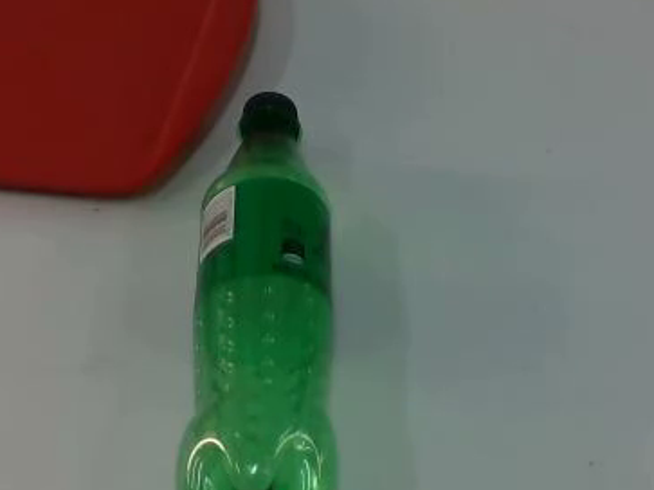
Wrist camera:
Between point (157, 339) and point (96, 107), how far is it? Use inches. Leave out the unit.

6.7

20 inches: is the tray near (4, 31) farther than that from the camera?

Yes

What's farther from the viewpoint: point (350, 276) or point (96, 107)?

point (96, 107)

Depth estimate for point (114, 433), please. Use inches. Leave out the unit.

18.6

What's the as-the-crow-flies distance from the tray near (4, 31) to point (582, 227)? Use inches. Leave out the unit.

14.2

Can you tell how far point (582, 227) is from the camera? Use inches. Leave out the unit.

21.8

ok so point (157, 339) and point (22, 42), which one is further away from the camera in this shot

point (22, 42)

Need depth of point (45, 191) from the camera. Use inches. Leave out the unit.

22.8

